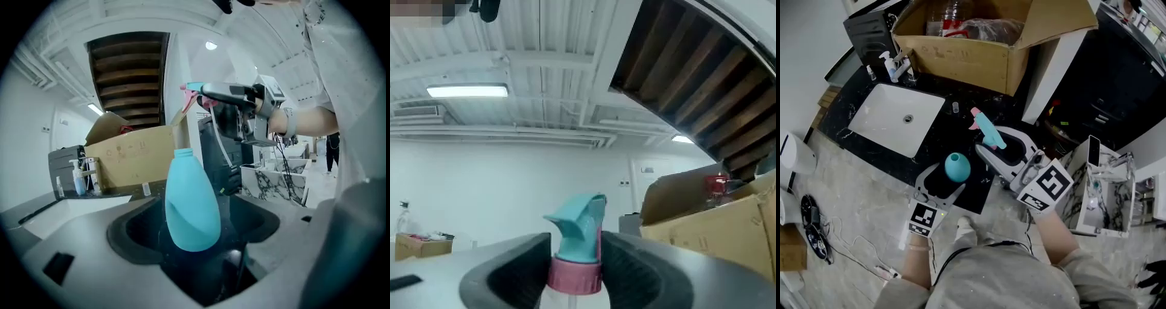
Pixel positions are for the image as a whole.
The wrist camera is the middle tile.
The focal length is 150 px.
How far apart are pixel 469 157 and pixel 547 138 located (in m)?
1.486

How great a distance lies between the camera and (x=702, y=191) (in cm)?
64.1

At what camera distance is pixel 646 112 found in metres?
2.431

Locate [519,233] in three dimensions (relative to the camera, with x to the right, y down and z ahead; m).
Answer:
(-0.985, 1.223, 2.142)

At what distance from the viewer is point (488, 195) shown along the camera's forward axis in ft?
7.454

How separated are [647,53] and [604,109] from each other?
42.65 inches

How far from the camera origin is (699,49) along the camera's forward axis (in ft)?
3.689

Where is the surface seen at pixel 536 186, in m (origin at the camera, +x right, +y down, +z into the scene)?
(-0.766, 0.538, 2.476)

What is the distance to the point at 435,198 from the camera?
2.051m

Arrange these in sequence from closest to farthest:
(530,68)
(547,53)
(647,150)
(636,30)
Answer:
(636,30) → (547,53) → (530,68) → (647,150)

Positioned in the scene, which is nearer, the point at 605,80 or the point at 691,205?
the point at 691,205

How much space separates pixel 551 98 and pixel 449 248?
8.963 ft

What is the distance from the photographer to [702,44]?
1.075 meters

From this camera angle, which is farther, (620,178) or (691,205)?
(620,178)

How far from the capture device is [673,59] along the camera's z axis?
1316 millimetres

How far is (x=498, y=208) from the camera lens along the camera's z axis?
222.5cm

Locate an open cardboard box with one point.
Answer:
[731,222]

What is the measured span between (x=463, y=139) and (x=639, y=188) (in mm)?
3439
